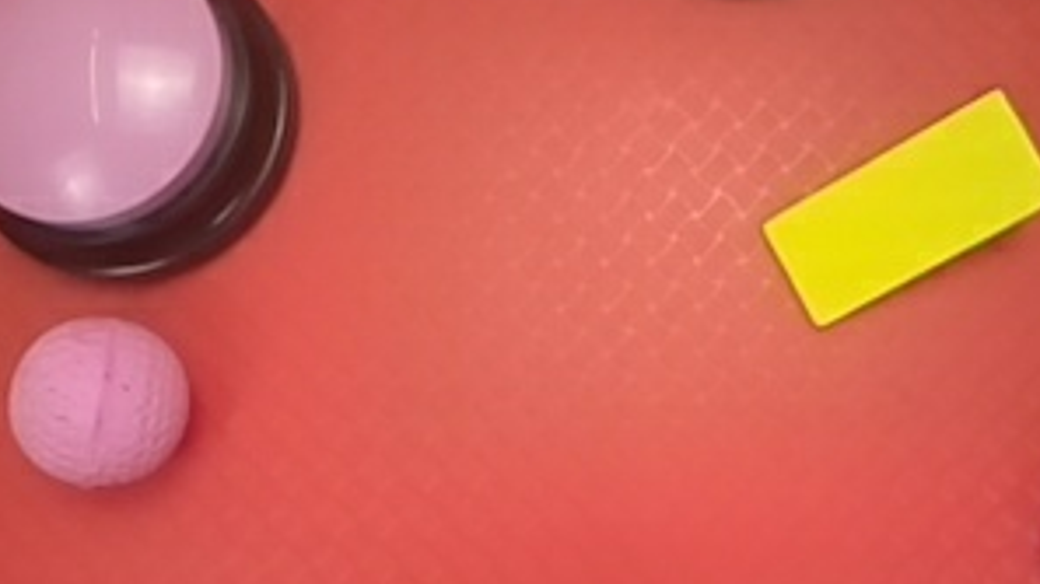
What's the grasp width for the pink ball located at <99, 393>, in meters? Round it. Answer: about 0.04 m
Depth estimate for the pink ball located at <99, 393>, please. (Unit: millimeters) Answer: about 268 mm
